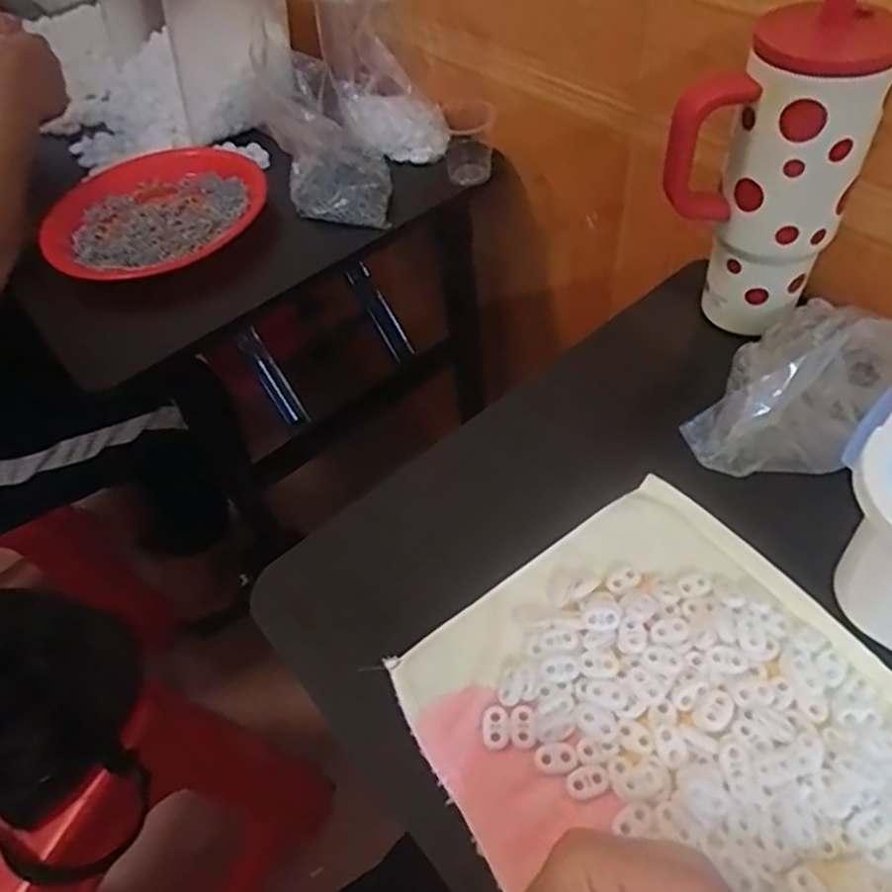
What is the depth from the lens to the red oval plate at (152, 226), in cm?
76.5
